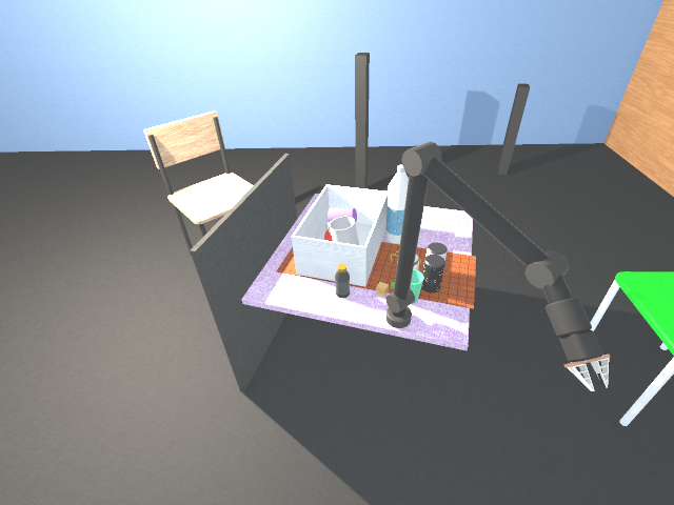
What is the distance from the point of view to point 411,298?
3.613 ft

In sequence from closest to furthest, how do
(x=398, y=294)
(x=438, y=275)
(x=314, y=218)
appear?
(x=398, y=294) < (x=438, y=275) < (x=314, y=218)

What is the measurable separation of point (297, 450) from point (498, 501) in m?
0.747

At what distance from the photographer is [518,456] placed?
1.422 meters

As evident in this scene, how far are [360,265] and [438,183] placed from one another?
500 millimetres

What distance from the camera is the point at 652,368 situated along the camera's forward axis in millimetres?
1693

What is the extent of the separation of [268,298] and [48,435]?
1180 mm

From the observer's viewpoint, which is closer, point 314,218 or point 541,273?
point 541,273

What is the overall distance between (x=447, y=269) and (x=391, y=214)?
29.2 cm

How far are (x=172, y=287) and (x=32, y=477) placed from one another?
1058 mm

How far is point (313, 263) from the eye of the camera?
1.302 meters

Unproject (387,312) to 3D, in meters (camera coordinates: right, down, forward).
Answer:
(0.155, 0.188, 1.155)

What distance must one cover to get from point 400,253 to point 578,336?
1.419ft

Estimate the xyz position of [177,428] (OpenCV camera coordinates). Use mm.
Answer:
(-668, 738, 1557)

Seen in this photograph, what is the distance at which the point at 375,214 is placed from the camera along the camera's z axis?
154.5 cm

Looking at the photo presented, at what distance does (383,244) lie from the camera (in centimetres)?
148.1

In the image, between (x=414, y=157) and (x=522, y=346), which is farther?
(x=522, y=346)

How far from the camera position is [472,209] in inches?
31.02

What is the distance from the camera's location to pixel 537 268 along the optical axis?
762 millimetres

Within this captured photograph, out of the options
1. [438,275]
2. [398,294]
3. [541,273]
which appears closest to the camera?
[541,273]

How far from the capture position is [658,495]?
4.278ft

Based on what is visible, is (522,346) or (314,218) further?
(522,346)

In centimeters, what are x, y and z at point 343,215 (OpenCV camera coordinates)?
(2.6, -14.0, 139.2)
